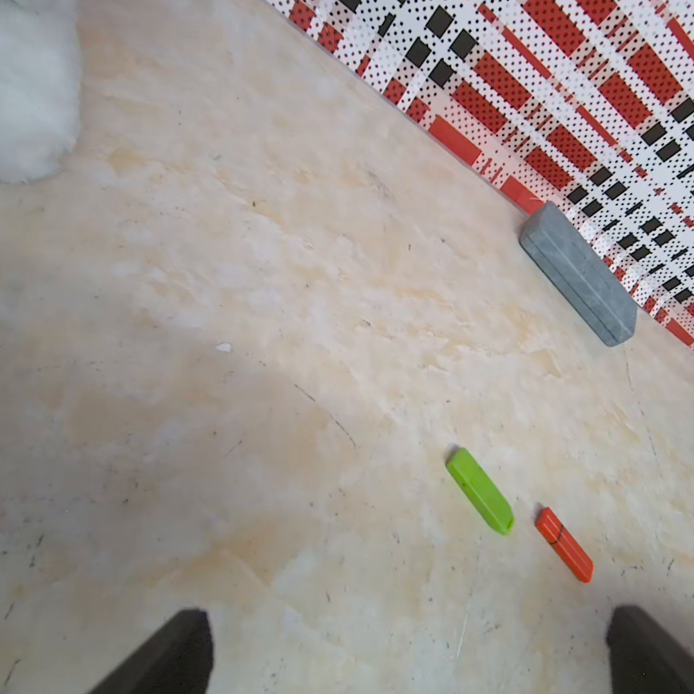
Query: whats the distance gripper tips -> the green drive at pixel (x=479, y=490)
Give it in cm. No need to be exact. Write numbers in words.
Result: Twenty-two centimetres.
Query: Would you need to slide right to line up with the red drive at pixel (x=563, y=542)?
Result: Yes.
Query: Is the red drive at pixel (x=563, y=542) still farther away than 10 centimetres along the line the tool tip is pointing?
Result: Yes.
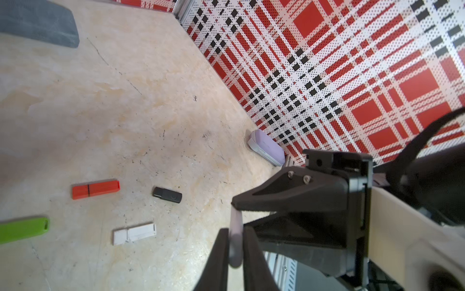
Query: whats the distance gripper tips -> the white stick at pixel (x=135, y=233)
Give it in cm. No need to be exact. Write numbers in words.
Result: Twenty-four centimetres.
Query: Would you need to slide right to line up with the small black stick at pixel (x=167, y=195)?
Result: No.
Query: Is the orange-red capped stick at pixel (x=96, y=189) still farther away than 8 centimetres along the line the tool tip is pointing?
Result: Yes.
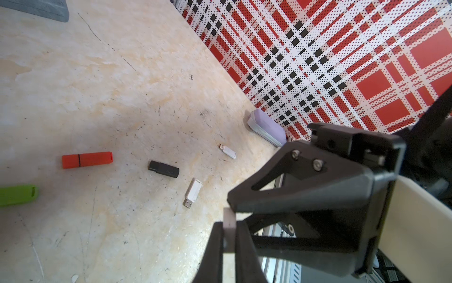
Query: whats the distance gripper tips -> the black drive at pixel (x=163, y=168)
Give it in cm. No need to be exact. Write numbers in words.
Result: Twenty-three centimetres.
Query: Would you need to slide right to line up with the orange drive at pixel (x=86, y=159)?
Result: No.
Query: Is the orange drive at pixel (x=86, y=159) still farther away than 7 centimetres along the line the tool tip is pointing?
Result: Yes.
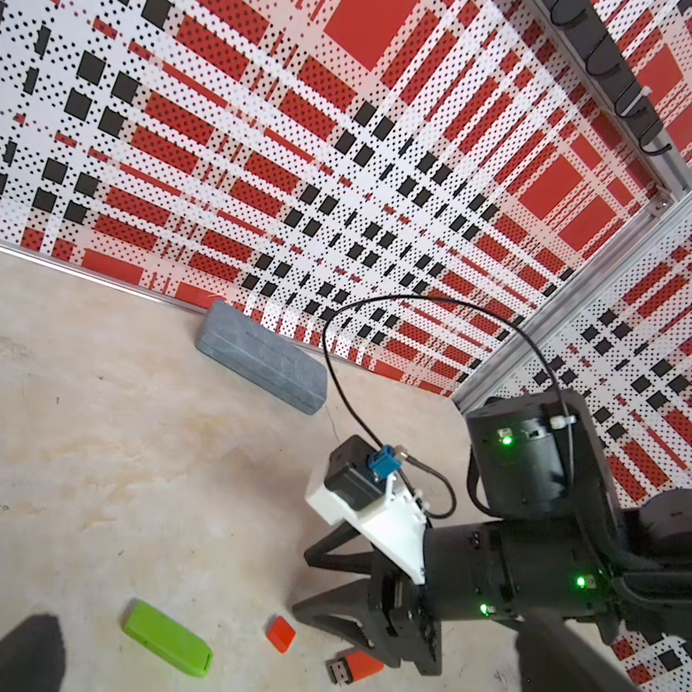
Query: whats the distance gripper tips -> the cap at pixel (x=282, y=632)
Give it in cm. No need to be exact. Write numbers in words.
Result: Twenty-eight centimetres.
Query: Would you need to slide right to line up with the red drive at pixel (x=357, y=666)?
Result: Yes.
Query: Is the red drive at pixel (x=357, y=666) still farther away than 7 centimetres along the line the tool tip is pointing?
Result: Yes.
